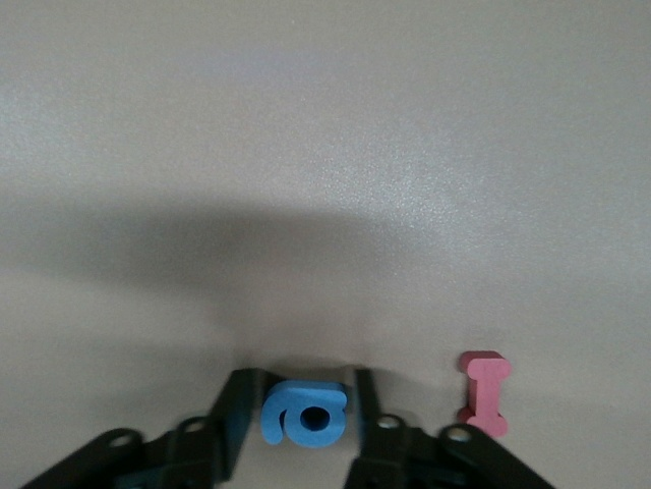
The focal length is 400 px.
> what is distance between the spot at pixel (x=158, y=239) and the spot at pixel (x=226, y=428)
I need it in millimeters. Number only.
72
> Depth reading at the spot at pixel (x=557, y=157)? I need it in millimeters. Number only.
149
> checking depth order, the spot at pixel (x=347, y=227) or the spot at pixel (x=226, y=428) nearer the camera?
spot at pixel (x=226, y=428)
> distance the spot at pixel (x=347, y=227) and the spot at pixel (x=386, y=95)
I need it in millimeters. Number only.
51
